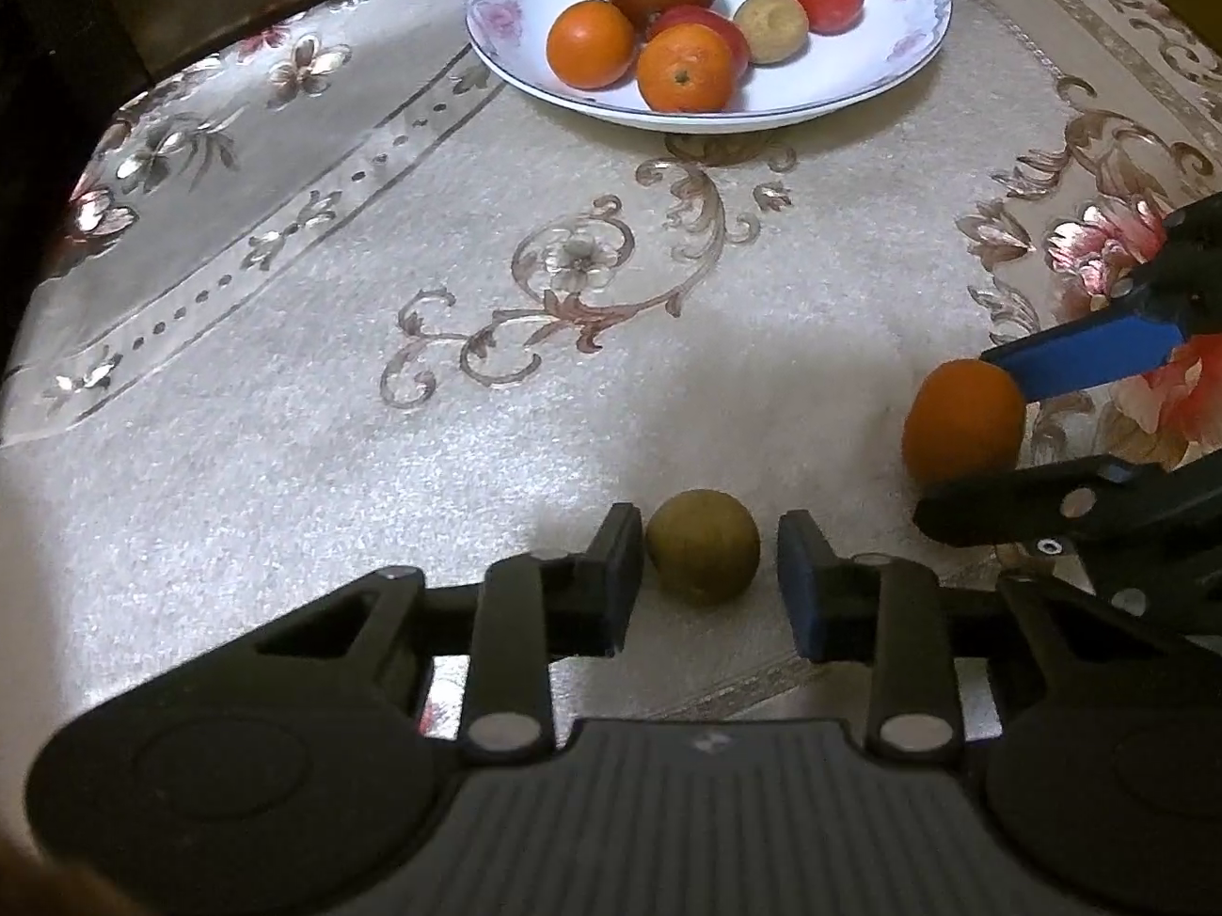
Prompt: Direction check: does moving the orange fruit seen at 966,419 to the small olive-green fruit seen at 700,538 mean going left or right in the image?
Response: left

Prompt: Would you say the small olive-green fruit seen at 700,538 is narrower than 1 centimeter? (Y/N)
Response: N

